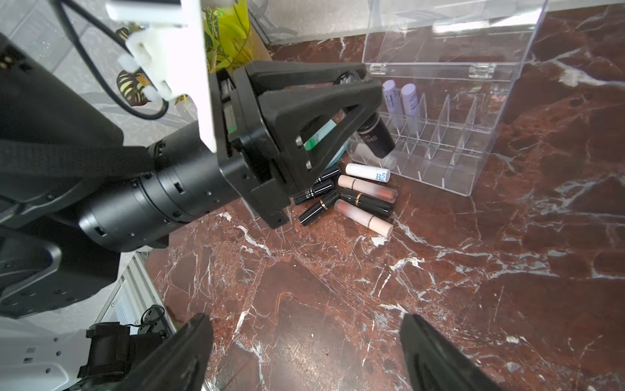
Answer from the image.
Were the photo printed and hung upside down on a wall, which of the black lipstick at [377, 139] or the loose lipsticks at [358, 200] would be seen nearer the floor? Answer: The black lipstick.
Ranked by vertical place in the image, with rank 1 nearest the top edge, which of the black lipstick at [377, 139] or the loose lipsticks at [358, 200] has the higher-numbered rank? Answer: The loose lipsticks.
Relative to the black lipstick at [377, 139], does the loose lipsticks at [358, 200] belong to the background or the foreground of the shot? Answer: The background.
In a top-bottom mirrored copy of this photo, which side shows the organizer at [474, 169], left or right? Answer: Right.
